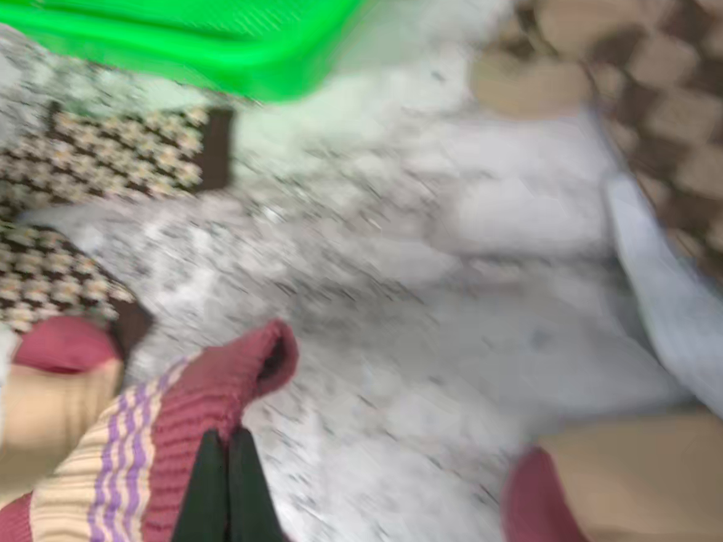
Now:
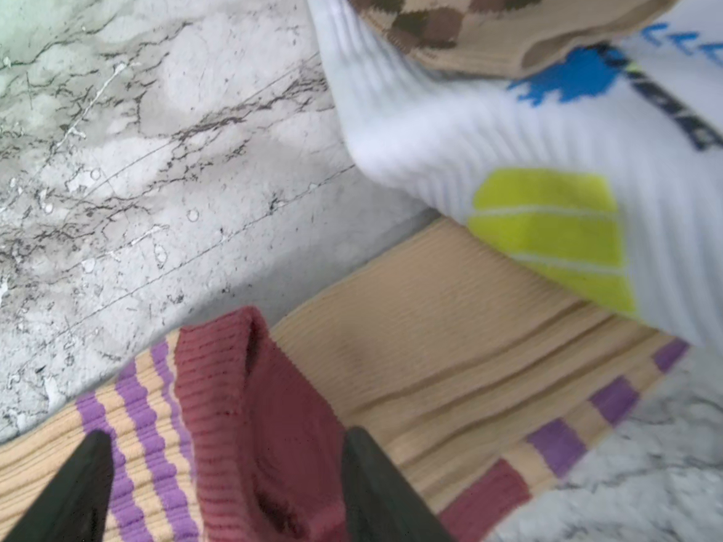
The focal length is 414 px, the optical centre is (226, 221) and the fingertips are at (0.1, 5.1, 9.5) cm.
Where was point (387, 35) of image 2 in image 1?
[694, 258]
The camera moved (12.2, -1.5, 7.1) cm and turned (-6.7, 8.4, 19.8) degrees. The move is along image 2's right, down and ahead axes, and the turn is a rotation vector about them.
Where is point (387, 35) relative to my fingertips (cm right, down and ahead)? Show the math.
Same point in image 1: (694, 258)
Lens distortion: small
With the camera's turn undone = (694, 258) rotated by (6.7, -8.4, -19.8) degrees = (561, 77)
Shift in x = 561 - 387 = 174 px
Pixels from centre = 561 - 226 = 335 px
Depth = (focal length * move right - pixels from centre * move ahead) / shift = (414 * 12.2 - 335 * 7.1) / 174 = (5050.8 - 2378.5) / 174 = 2672.3 / 174 = 15.4 cm
Right of the camera ~ 5.9 cm
Down from the camera ~ -6.4 cm
From the fingertips = (right, down, depth) - fingertips = (5.9, -6.4, 15.4) - (0.1, 5.1, 9.5) = (5.8, -11.5, 5.9) cm
Between the fingers? no
